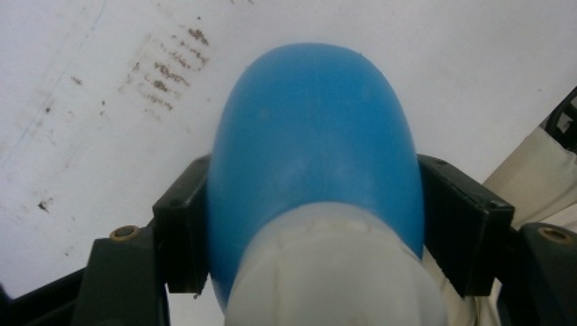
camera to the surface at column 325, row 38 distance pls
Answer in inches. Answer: About 8.3 inches
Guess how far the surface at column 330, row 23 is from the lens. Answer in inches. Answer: About 8.3 inches
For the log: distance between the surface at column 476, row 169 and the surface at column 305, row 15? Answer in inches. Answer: About 7.0 inches
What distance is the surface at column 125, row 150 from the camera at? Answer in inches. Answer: About 8.8 inches
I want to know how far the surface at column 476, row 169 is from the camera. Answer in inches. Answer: About 9.1 inches
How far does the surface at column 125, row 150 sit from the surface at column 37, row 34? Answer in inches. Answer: About 3.9 inches
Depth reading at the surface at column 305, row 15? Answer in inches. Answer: About 8.2 inches
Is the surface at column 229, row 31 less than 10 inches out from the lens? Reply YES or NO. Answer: YES
